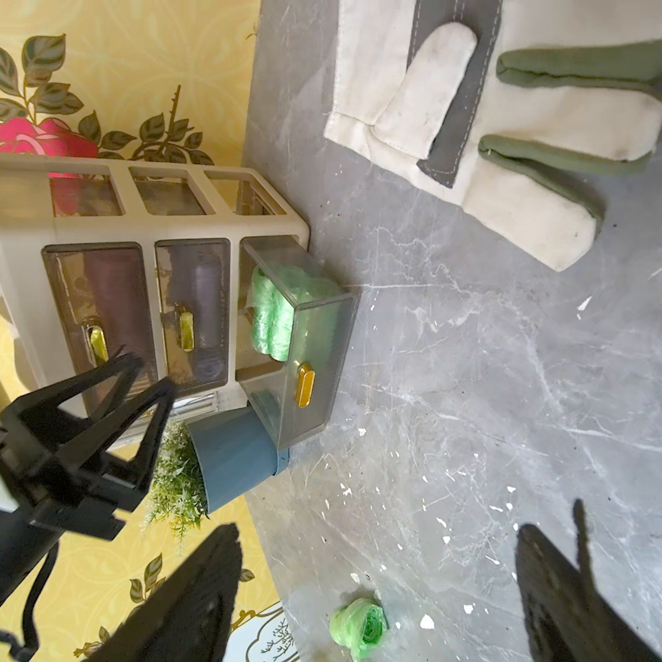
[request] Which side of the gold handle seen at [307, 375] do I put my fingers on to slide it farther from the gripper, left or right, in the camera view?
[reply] Right
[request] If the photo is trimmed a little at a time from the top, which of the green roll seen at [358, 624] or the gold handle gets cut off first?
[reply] The gold handle
